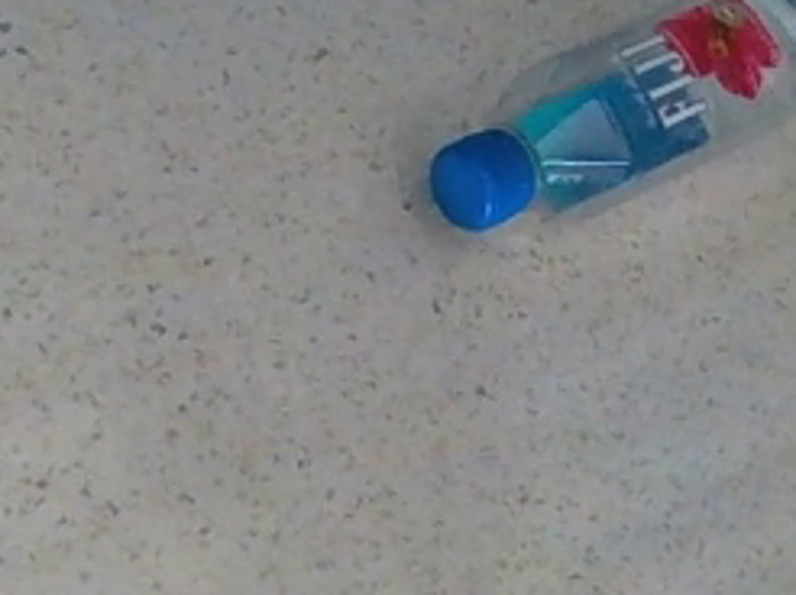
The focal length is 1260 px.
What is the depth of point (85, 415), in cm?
36.1
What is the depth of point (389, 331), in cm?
41.5
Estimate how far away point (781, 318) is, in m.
0.50
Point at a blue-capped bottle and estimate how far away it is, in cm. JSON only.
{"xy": [694, 79], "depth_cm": 43.7}
